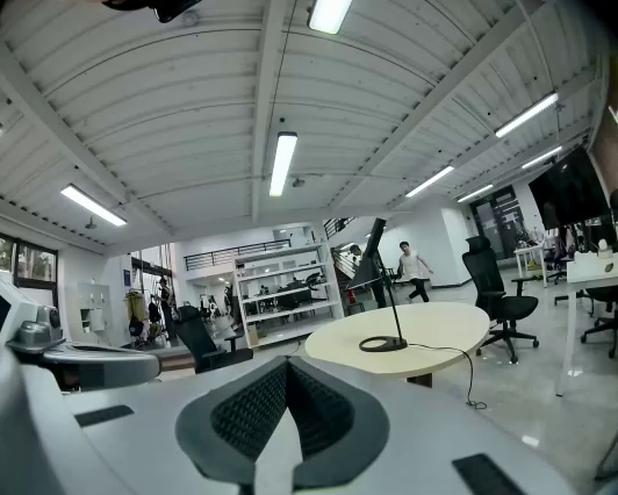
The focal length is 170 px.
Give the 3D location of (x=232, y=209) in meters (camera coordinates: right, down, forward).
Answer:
(-1.583, -0.825, 3.503)

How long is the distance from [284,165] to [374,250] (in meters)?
1.826

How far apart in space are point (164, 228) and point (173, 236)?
1.529 feet

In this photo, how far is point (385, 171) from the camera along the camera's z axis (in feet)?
11.328

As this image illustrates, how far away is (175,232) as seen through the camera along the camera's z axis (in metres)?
3.395

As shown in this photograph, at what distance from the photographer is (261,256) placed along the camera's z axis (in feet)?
11.441

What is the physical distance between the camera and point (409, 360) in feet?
1.729

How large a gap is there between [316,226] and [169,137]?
351.4cm

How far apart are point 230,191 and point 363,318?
2.868m

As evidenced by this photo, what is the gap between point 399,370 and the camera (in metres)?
0.487

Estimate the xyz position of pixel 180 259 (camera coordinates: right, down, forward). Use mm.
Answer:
(-5131, 384, 6008)

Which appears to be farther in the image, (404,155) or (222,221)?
(222,221)

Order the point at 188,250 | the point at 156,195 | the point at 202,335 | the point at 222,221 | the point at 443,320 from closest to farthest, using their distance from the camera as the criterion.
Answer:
the point at 443,320 < the point at 202,335 < the point at 156,195 < the point at 222,221 < the point at 188,250

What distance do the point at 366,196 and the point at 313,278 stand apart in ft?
8.427

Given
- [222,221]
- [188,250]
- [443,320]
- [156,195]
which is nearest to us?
[443,320]

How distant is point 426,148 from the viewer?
2.819 metres

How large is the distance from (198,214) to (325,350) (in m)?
3.605

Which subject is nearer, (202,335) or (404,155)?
(202,335)

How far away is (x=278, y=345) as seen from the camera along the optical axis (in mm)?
3070

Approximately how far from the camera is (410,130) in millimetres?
2107

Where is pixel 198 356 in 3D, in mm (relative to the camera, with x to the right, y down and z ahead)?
(-1100, 1077, 1358)

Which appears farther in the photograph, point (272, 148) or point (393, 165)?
point (393, 165)

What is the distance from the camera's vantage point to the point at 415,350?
59.2cm
